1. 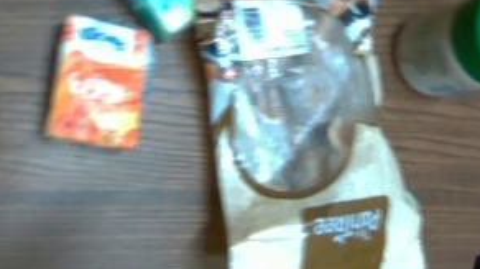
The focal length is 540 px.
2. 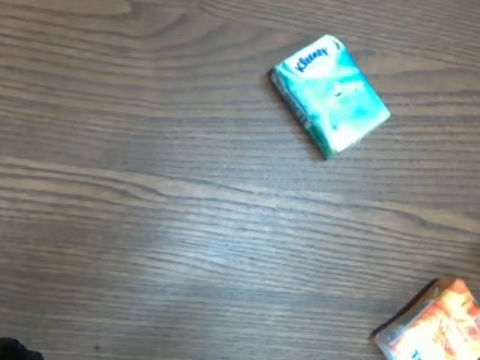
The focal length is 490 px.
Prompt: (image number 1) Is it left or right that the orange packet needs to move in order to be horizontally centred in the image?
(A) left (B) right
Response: B

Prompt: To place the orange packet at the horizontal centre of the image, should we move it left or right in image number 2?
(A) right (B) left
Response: B

